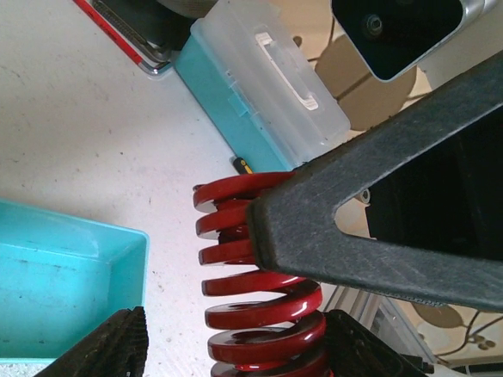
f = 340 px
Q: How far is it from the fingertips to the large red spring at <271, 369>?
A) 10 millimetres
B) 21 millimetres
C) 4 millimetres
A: B
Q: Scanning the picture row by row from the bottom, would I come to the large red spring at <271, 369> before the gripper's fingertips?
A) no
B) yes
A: B
